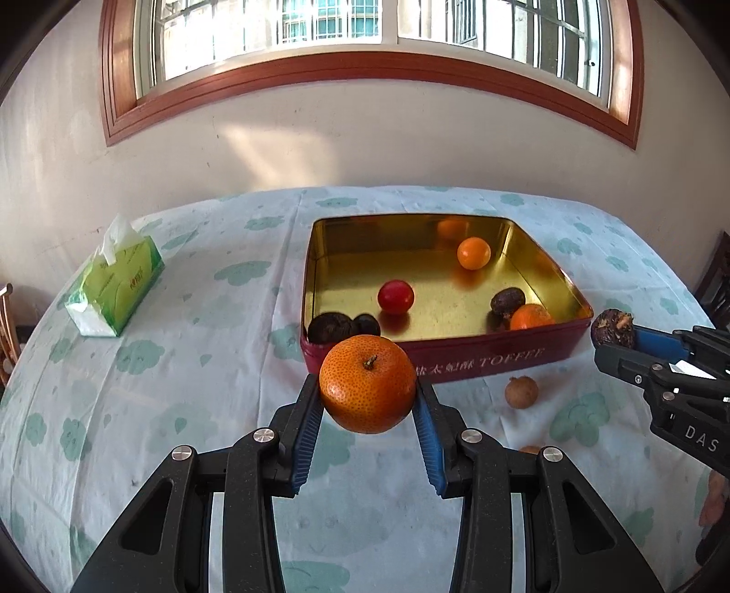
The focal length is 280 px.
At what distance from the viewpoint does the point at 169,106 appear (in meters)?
0.402

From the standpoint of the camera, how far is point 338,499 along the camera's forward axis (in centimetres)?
13.7

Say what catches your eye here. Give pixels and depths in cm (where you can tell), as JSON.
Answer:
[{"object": "orange mandarin", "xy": [367, 384], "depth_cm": 9.8}, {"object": "green tissue pack", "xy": [114, 285]}, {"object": "red toffee tin", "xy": [484, 361], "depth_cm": 18.4}]

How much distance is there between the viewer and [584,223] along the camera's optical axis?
0.446m

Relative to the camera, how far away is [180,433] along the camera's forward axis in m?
0.159

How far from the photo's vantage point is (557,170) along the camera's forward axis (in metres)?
0.555

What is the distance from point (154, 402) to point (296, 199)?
0.390 meters

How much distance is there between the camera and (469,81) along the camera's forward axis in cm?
42.5

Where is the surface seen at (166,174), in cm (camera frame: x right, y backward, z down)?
(-51.5, -52.5, -34.4)

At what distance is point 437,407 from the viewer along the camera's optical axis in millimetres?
92

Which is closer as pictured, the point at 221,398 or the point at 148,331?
the point at 221,398

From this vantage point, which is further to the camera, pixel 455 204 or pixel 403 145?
pixel 403 145

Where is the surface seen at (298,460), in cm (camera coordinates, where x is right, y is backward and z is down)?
(-2.0, -7.3, 4.5)

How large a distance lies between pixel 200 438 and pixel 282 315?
0.131m

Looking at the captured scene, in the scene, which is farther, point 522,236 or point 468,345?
point 522,236

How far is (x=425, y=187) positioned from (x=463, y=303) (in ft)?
1.081

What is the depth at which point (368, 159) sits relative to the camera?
0.562 m

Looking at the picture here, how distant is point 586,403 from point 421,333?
0.527 feet
